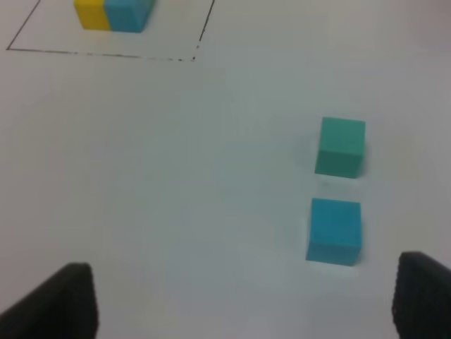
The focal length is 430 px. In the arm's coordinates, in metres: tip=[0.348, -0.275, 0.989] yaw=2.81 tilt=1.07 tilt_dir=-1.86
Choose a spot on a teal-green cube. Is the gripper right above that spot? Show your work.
Teal-green cube: pixel (340, 147)
Going straight down, the gripper lands: below the image
Gap right in the image ≈ 0.093 m
Gap up in the image ≈ 0.202 m
Image right, in the arm's axes = (cos(yaw), sin(yaw)) = (cos(2.81), sin(2.81)) = (-0.946, 0.326)
Image up, in the arm's axes = (-sin(yaw), cos(yaw)) = (-0.326, -0.946)
Move = gap right × image right + gap up × image up = 0.093 × (-0.946, 0.326) + 0.202 × (-0.326, -0.946) = (-0.154, -0.161) m
Goal = tip + move = (0.348, -0.275) + (-0.154, -0.161) = (0.194, -0.436) m
Distance to move = √((-0.154)² + (-0.161)²) = 0.223 m
Lined up (within 0.02 m)? 0.223 ≥ 0.02, so no
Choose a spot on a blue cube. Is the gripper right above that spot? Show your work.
Blue cube: pixel (335, 231)
Going straight down, the gripper lands: below the image
Gap right in the image ≈ 0.075 m
Gap up in the image ≈ 0.121 m
Image right, in the arm's axes = (cos(yaw), sin(yaw)) = (cos(2.81), sin(2.81)) = (-0.946, 0.326)
Image up, in the arm's axes = (-sin(yaw), cos(yaw)) = (-0.326, -0.946)
Move = gap right × image right + gap up × image up = 0.075 × (-0.946, 0.326) + 0.121 × (-0.326, -0.946) = (-0.110, -0.090) m
Goal = tip + move = (0.348, -0.275) + (-0.110, -0.090) = (0.238, -0.365) m
Distance to move = √((-0.110)² + (-0.090)²) = 0.142 m
Lined up (within 0.02 m)? 0.142 ≥ 0.02, so no
